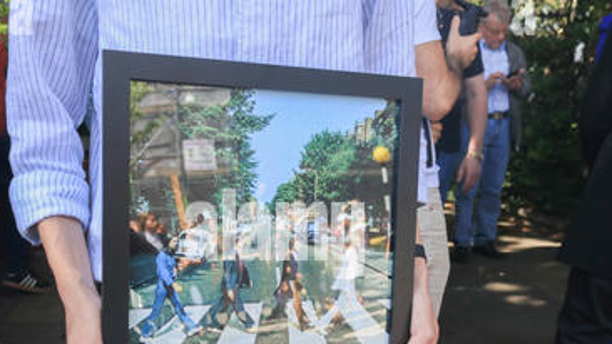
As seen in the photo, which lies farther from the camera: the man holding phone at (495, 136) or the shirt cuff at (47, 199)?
The man holding phone.
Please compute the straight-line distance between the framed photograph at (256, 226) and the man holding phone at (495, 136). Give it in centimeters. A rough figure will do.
408 centimeters.
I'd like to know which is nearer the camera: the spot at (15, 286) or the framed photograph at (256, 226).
The framed photograph at (256, 226).
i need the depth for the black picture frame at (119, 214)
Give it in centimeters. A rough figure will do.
90 centimeters.
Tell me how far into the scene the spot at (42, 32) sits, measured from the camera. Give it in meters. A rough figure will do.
0.99 meters.
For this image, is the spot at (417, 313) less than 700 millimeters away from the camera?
No.
